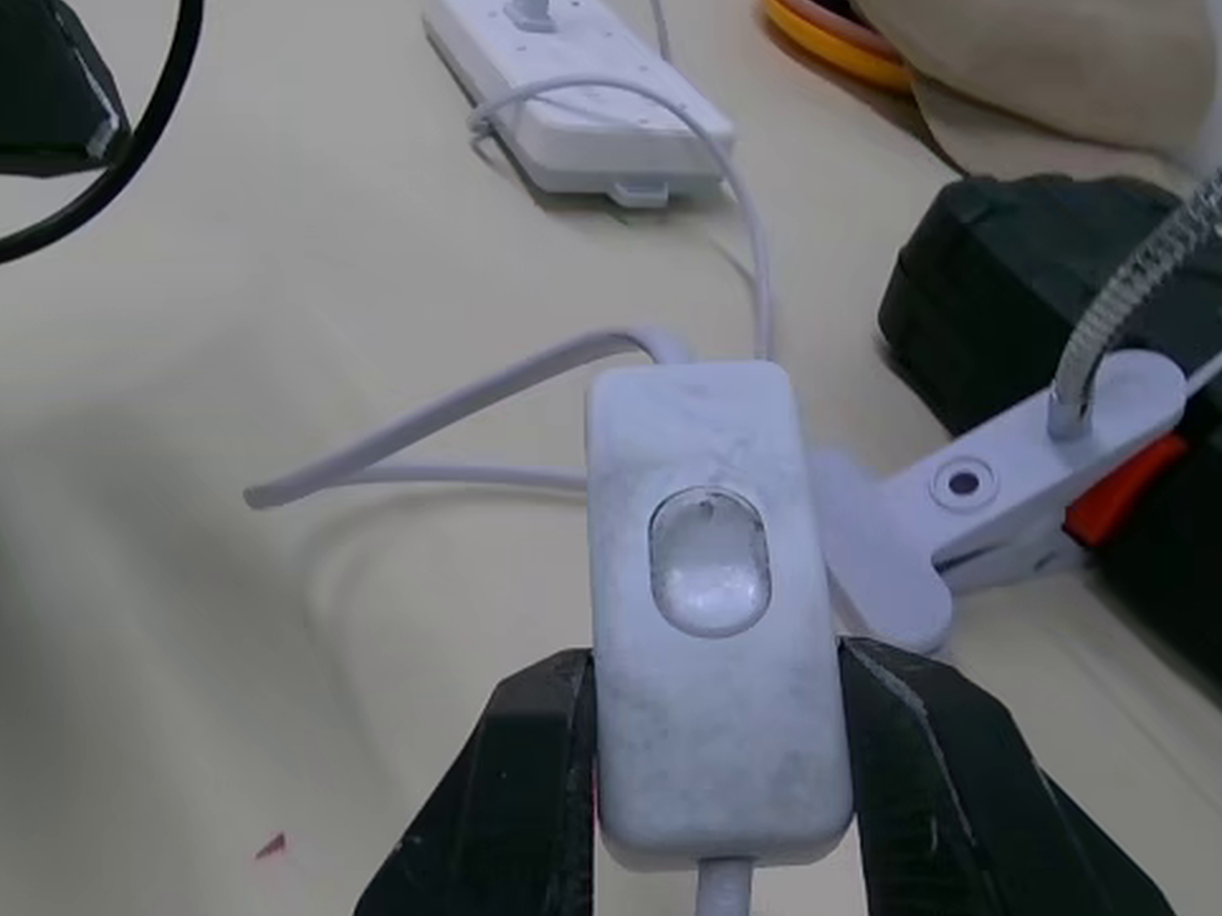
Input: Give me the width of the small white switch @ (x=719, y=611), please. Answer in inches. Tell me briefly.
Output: Around 0.4 inches across.
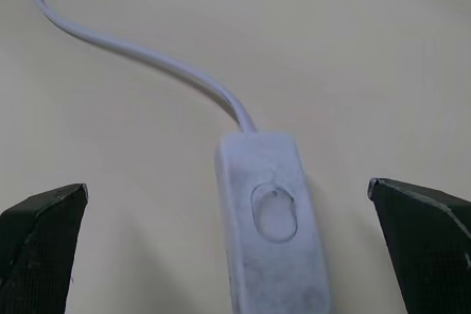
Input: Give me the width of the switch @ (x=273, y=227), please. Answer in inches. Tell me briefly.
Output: Around 0.5 inches across.
